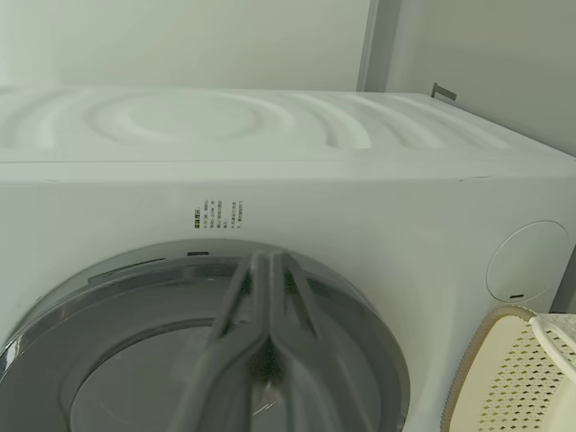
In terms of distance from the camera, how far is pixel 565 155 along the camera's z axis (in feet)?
1.851

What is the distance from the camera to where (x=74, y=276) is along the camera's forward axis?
41.8 cm

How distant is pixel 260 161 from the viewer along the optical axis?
0.460m

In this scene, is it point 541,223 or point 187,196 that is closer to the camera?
point 187,196

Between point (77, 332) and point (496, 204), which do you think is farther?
point (496, 204)

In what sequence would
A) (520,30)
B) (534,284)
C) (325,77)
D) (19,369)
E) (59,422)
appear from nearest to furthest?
(19,369)
(59,422)
(534,284)
(520,30)
(325,77)

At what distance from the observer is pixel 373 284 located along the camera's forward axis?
1.608 ft

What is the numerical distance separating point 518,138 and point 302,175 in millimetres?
335

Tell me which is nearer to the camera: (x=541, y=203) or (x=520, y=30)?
(x=541, y=203)

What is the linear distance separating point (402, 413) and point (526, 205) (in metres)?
0.265

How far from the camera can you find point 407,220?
1.532 feet

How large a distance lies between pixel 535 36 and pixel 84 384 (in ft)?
2.326

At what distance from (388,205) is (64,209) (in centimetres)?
29.5

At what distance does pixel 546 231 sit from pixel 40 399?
0.545 meters

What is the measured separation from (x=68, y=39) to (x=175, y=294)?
0.664m

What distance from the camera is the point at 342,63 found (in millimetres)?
996

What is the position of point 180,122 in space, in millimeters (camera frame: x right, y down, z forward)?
(-126, -107, 545)

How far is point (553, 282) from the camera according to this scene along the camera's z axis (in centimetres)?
53.7

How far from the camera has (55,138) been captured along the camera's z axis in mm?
464

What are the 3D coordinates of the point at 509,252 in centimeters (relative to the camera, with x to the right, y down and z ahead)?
(23.0, 3.9, 50.7)

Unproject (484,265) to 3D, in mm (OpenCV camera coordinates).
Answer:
(205, 52, 507)

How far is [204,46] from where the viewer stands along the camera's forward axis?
92.1 centimetres

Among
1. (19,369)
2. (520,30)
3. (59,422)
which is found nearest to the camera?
(19,369)
